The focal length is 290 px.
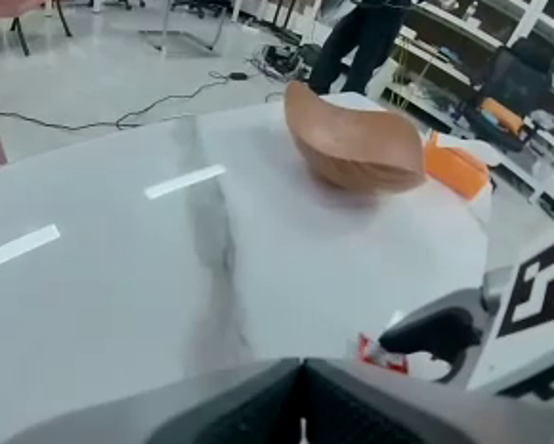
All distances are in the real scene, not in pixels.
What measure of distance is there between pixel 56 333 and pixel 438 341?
0.284 meters

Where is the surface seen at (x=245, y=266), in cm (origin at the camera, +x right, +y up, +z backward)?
(-2.9, -4.2, -26.6)

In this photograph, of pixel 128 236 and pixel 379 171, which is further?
pixel 379 171

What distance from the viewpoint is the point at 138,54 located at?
1.662 m

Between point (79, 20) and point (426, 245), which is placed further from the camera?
point (79, 20)

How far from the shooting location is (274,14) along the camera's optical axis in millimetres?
3461

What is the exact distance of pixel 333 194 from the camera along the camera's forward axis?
15.45 inches

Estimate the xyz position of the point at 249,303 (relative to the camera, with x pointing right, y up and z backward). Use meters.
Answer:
(-0.024, -0.069, -0.241)

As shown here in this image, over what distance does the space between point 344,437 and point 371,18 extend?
1843 millimetres

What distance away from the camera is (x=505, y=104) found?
70.35 inches

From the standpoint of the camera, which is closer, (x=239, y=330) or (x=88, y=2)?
(x=239, y=330)

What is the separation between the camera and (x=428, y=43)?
8.464 ft

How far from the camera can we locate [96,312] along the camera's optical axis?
0.193 meters

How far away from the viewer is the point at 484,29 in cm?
217.3

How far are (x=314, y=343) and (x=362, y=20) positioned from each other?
186.5 cm

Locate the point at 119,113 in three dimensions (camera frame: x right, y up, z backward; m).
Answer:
(-0.690, 0.465, -1.134)

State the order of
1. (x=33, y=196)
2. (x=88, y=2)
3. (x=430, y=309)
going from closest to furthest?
(x=430, y=309)
(x=33, y=196)
(x=88, y=2)

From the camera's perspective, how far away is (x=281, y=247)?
0.970 feet

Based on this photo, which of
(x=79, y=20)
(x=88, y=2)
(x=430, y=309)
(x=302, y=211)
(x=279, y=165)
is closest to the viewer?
(x=430, y=309)

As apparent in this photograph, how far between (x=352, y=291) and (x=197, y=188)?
20.2 centimetres

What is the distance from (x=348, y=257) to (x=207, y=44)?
251.2 centimetres

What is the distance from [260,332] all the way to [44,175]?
272 millimetres

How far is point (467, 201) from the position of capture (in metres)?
0.535
